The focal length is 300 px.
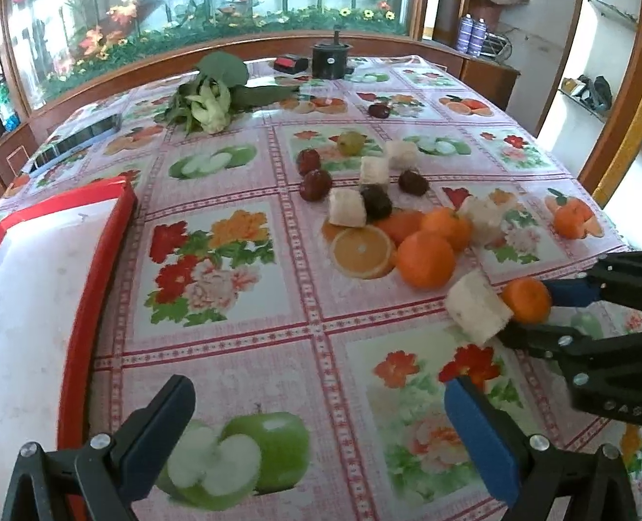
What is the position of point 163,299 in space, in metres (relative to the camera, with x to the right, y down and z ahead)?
(-0.097, 0.022, 0.167)

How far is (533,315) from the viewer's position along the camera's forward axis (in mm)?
141

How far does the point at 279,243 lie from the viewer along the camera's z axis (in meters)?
0.197

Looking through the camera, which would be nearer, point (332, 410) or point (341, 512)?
point (341, 512)

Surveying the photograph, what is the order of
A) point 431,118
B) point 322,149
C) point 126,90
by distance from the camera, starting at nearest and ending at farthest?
point 322,149, point 431,118, point 126,90

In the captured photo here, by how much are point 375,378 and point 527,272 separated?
0.151m

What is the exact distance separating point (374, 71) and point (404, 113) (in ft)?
0.627

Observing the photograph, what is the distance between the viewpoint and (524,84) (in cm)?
110.4

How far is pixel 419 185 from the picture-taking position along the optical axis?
0.759 feet

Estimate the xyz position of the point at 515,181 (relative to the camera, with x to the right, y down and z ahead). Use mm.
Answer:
(211, -92, 270)

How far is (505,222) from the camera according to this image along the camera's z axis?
226 mm

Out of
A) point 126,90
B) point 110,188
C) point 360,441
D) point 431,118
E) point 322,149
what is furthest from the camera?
point 126,90

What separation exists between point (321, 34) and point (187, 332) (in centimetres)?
127.3

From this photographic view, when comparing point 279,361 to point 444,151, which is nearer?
point 279,361

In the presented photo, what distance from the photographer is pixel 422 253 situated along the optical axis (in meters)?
0.162

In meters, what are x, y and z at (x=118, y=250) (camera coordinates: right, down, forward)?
(-0.154, -0.012, 0.191)

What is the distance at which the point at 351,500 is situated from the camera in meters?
0.102

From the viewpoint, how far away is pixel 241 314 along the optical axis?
0.534 feet

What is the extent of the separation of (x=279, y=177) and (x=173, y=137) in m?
0.168

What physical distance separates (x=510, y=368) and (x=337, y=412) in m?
0.108

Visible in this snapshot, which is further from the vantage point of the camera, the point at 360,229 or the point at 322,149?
the point at 322,149

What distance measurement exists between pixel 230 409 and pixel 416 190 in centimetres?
20.6

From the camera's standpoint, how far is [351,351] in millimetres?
151
